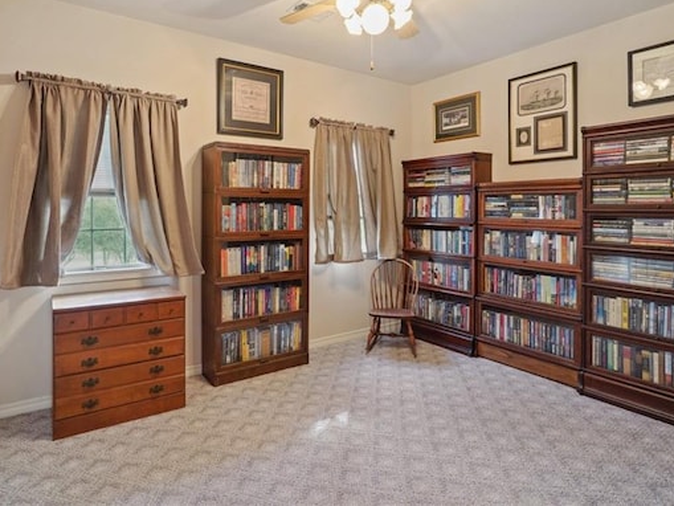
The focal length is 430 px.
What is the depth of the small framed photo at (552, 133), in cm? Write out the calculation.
Opposite edges: (550, 114), (550, 152)
Real size ≈ 32.5 cm
Apparent size = 152 − 114 = 38 px
Depth = focal length × real size / apparent size = 430 × 32.5 / 38 = 367.8 cm
